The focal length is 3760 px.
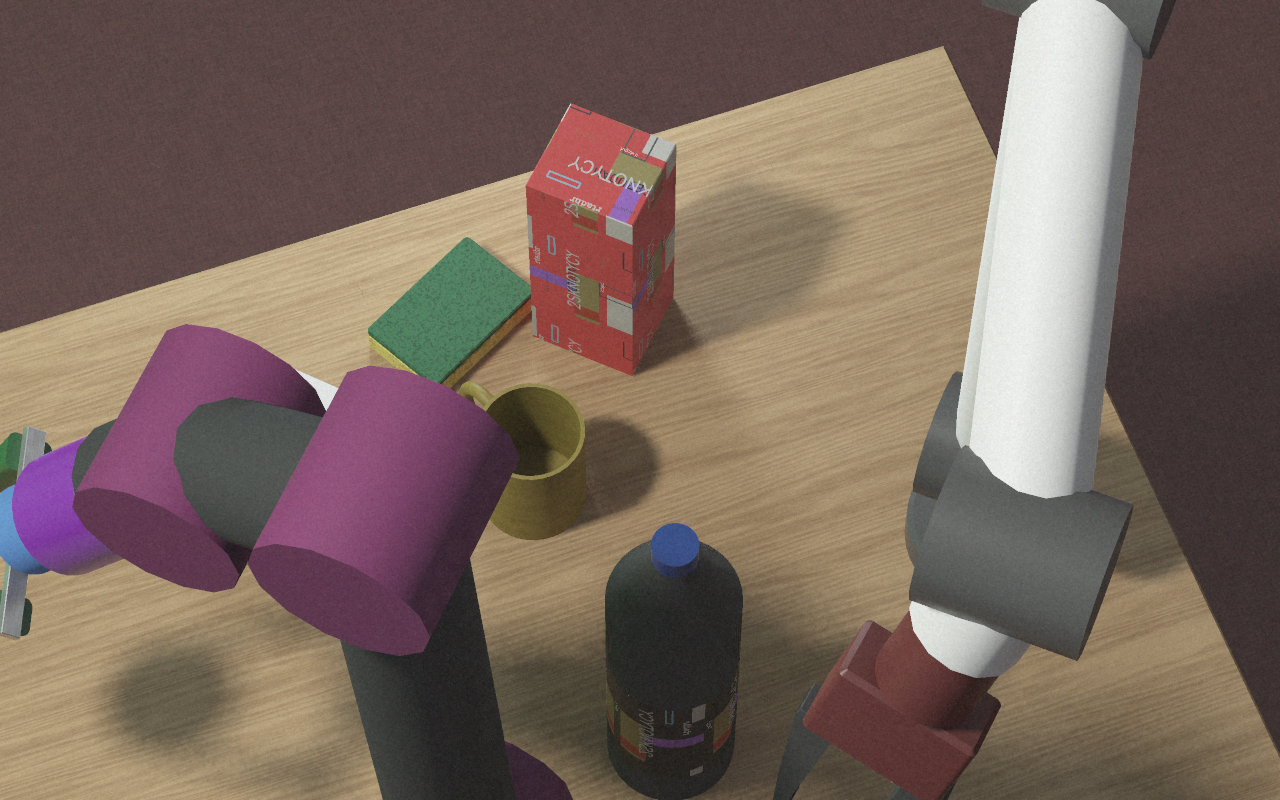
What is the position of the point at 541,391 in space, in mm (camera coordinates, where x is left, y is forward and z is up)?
(69, 2626, 6)

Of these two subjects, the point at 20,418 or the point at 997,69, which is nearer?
the point at 20,418

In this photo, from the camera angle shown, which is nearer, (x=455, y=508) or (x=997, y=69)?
(x=455, y=508)

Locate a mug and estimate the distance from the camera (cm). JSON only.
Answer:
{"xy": [544, 456], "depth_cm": 269.9}

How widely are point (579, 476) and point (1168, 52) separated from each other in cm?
136.7

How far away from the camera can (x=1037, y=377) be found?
77.69 inches

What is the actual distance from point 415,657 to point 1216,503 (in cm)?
166.7

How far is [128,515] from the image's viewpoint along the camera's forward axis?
209.4 centimetres

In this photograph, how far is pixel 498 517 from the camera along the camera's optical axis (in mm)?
2659

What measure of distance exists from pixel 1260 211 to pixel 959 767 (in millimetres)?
1733

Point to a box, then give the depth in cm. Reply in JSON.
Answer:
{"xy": [601, 238], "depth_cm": 257.9}

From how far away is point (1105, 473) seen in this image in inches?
106.19

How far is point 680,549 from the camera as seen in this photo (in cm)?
232.3

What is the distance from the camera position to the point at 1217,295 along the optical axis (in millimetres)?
3668

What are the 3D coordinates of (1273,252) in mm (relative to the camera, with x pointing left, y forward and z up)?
(-621, 3691, 145)

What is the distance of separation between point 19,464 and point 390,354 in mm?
493

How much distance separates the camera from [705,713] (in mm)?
2459

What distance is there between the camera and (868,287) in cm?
276.9

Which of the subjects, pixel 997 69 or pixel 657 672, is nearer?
pixel 657 672
